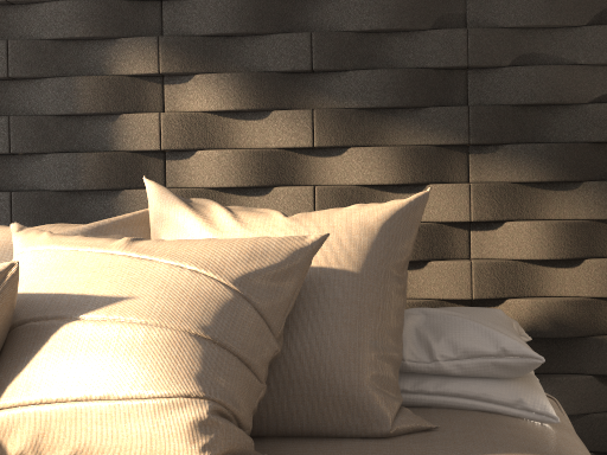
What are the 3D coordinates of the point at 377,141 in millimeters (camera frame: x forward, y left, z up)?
(2705, -194, 224)

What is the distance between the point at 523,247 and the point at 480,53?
51 centimetres

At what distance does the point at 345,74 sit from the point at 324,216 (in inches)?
25.8

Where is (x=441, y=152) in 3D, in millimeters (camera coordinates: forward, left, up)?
(2684, -358, 195)

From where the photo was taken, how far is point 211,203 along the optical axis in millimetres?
2239

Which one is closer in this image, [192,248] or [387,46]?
[192,248]

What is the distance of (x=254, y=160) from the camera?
2.70 metres

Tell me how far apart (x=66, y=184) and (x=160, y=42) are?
17.6 inches

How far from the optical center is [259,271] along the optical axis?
73.6 inches

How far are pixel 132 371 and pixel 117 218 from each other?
0.65 metres

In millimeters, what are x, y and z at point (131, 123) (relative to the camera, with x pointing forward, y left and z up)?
(2745, 451, 272)

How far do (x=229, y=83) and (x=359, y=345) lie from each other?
96cm

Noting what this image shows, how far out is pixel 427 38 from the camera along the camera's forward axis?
266 centimetres

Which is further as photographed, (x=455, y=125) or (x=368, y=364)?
(x=455, y=125)

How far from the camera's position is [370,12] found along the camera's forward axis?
2.66 meters

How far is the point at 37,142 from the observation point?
2.77 m

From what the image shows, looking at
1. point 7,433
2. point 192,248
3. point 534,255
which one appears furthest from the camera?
point 534,255

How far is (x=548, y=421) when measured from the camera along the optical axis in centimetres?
219

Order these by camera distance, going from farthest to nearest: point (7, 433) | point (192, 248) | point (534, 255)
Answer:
point (534, 255) → point (192, 248) → point (7, 433)

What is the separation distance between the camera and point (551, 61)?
8.70 ft

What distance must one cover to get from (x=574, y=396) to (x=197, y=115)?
3.98ft

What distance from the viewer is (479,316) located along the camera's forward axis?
2.34 metres

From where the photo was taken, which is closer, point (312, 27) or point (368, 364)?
point (368, 364)
